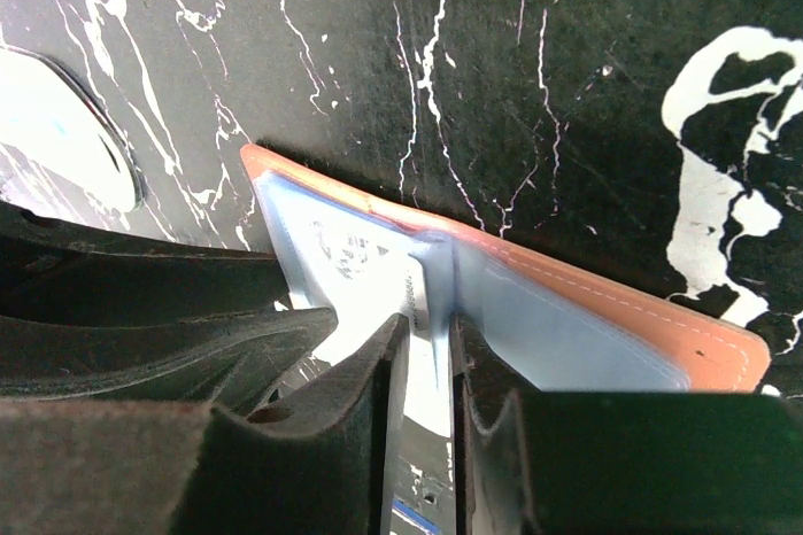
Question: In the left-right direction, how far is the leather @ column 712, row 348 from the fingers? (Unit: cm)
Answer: 6.2 cm to the right

